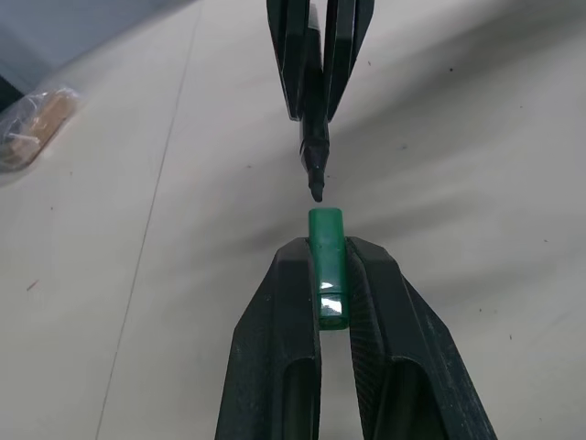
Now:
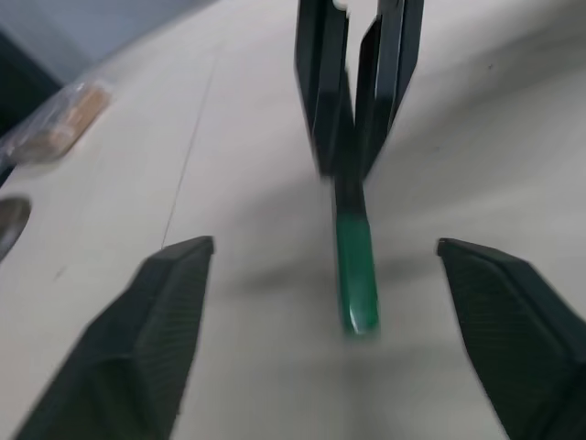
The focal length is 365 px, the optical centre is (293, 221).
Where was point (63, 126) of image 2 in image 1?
[27, 134]
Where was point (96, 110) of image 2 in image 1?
[62, 117]
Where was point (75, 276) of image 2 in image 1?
[48, 287]
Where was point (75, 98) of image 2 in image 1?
[39, 105]
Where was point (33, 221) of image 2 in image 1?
out of view
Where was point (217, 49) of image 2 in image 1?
[188, 54]
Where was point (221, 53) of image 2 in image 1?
[192, 57]
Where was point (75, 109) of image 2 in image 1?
[39, 116]
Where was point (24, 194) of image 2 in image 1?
out of view
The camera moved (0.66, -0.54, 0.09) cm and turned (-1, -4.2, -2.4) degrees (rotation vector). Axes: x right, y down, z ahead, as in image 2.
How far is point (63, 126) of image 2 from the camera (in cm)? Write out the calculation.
Same point in image 1: (27, 134)
Lens distortion: small
With the camera's turn undone = (27, 134) rotated by (1, 4.2, 2.4) degrees = (69, 122)
Disparity in x = 69 − 63 = 6 px, too small to triangulate
Depth by eye ≈ 47.9 cm
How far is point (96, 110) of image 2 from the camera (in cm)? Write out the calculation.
Same point in image 1: (62, 117)
Lens distortion: small
With the camera's turn undone = (62, 117) rotated by (1, 4.2, 2.4) degrees = (101, 106)
Disparity in x = 101 − 96 = 5 px, too small to triangulate
Depth by eye ≈ 51.3 cm
